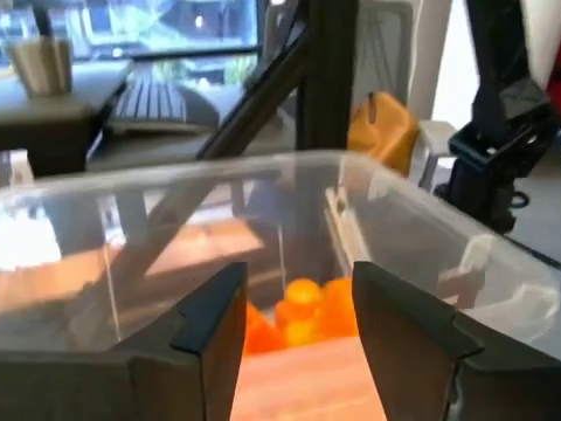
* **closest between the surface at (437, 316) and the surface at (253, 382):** surface at (437, 316)
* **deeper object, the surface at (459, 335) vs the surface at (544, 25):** surface at (544, 25)
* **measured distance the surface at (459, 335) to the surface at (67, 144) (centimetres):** 55.1
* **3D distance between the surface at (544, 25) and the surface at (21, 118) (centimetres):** 291.0
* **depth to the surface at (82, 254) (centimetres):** 26.0
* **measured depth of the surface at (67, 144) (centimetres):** 49.8
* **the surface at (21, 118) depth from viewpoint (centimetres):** 47.4
